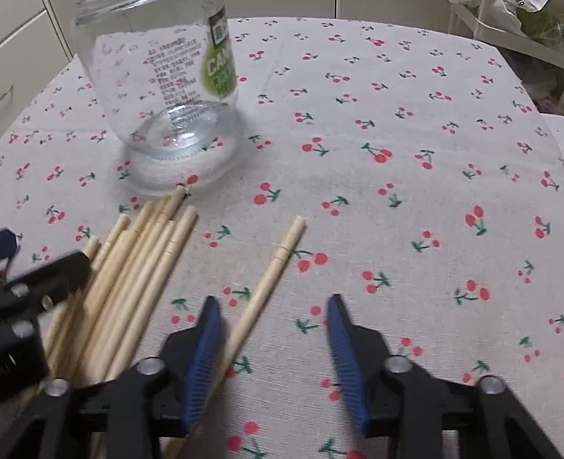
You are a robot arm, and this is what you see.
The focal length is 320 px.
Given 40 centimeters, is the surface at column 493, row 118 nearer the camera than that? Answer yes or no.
yes
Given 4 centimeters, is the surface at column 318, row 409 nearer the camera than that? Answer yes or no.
no
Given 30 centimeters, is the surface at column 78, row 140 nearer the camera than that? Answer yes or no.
yes
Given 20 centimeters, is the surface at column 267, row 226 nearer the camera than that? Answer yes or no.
yes
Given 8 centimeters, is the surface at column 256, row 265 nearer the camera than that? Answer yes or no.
no
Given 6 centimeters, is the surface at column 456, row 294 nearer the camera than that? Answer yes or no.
no
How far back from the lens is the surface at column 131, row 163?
17.4 centimeters
